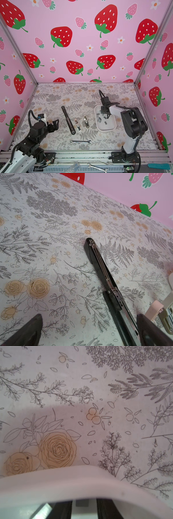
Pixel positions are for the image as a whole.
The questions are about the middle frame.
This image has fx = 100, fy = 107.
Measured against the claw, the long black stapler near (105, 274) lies right.
